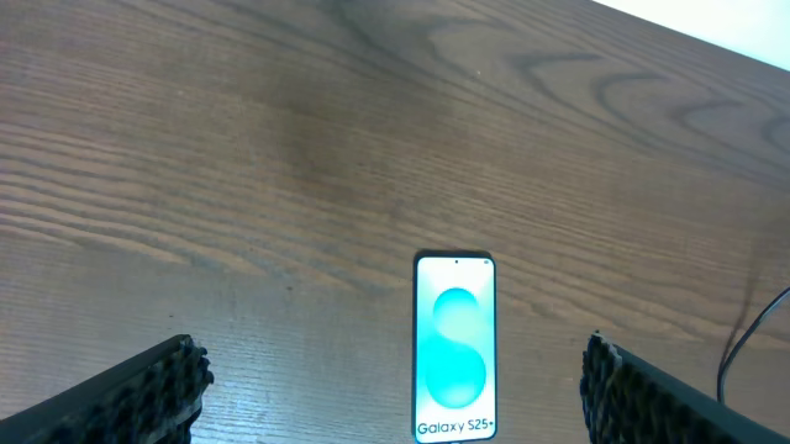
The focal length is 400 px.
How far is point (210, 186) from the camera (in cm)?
32.2
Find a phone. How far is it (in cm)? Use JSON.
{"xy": [453, 359], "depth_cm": 34.5}
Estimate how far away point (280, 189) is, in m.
0.335
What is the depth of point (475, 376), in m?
0.348
